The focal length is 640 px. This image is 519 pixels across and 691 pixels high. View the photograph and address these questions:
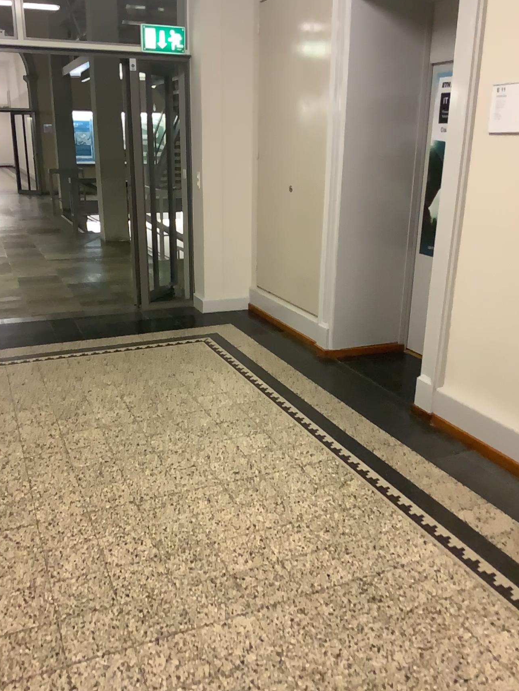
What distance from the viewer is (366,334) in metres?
4.67

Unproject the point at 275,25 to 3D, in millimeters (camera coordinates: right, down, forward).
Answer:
(125, -2444, 4838)

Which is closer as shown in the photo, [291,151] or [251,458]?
[251,458]

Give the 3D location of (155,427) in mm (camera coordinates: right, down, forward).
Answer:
(-562, 447, 3445)

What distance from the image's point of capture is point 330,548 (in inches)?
96.6

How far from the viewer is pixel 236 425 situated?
3504 millimetres

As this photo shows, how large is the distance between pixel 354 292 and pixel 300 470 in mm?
1812

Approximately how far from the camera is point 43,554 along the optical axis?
238cm

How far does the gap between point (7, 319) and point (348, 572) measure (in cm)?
357

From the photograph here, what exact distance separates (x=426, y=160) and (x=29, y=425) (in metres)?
3.05

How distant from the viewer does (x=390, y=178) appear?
4.39m

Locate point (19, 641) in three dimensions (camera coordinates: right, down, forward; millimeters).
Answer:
(-742, 918, 1977)

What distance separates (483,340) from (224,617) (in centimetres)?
188

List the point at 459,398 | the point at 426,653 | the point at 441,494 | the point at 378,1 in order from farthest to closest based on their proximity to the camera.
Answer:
1. the point at 378,1
2. the point at 459,398
3. the point at 441,494
4. the point at 426,653

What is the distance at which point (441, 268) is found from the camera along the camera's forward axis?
337cm

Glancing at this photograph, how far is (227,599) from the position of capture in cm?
217

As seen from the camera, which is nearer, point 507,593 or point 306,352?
point 507,593

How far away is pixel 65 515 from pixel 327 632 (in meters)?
1.19

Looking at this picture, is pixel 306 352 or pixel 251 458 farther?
pixel 306 352

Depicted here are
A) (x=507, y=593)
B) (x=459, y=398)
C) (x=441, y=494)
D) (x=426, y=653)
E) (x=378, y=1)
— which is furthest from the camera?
(x=378, y=1)

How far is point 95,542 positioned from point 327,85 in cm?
317

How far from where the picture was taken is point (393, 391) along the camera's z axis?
13.0 feet

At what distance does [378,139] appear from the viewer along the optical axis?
14.0 ft
